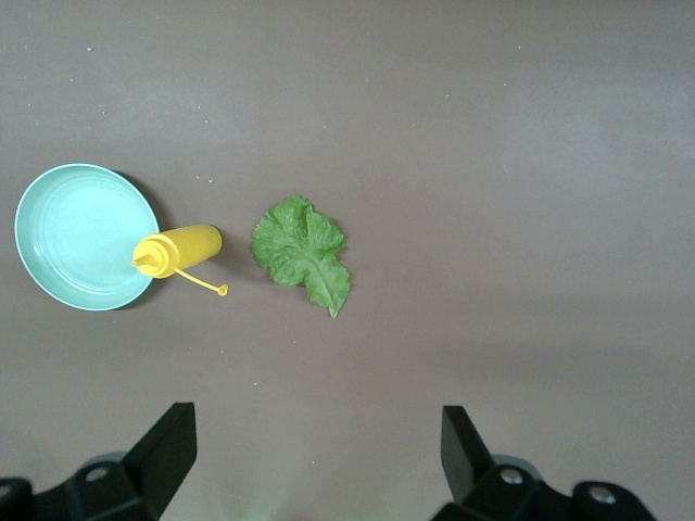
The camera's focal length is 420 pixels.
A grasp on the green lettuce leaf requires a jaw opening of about 11 centimeters.
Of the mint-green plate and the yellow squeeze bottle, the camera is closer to the yellow squeeze bottle.
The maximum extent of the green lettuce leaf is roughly 15 centimeters.
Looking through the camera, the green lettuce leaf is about 56 centimeters away.
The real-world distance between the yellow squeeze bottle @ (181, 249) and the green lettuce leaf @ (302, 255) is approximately 16 centimeters.
